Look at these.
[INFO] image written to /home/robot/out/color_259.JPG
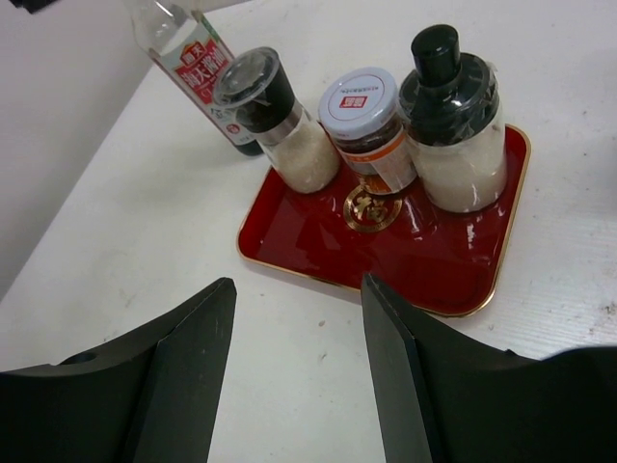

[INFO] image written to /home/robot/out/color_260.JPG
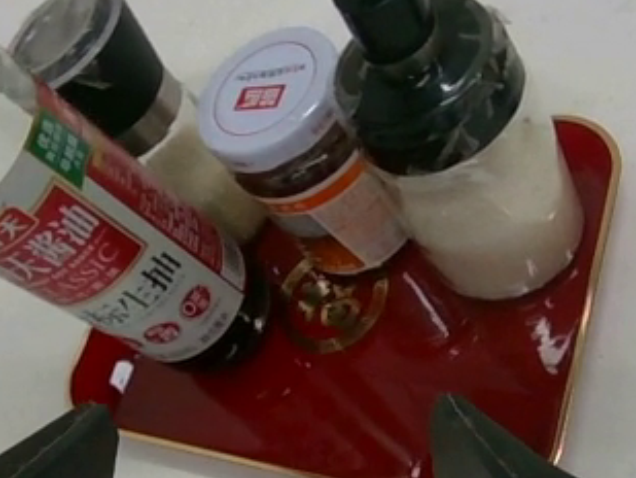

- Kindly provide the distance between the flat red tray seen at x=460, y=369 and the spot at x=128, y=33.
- 0.185 m
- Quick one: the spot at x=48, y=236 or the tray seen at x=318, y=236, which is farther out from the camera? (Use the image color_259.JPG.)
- The spot at x=48, y=236
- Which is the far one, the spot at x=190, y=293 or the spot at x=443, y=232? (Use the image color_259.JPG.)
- The spot at x=190, y=293
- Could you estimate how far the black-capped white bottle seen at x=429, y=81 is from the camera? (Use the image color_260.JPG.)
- 0.247 m
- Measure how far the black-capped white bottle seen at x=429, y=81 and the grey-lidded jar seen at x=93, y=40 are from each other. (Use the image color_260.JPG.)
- 0.138 m
